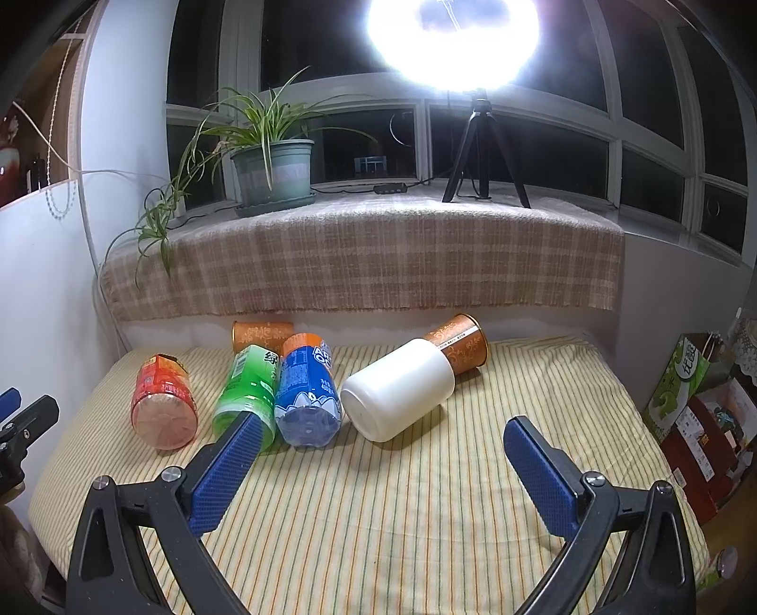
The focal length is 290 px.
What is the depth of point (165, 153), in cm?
52.3
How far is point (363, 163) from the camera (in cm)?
102.3
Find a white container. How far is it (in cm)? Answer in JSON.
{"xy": [398, 389], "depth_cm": 25.8}
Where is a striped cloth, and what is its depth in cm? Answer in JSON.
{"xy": [421, 522], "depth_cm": 20.1}
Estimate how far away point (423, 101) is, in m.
0.82
